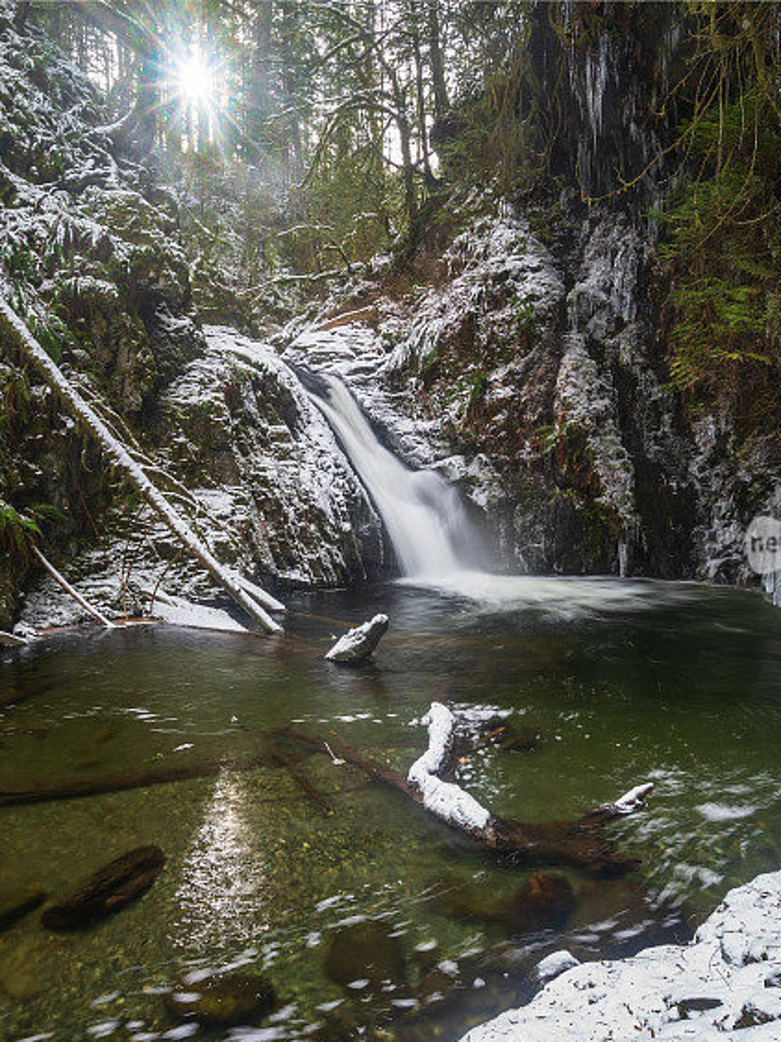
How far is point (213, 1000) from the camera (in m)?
2.191
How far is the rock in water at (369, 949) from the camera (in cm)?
239.3
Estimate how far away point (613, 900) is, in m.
2.615
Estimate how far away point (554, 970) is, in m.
2.221
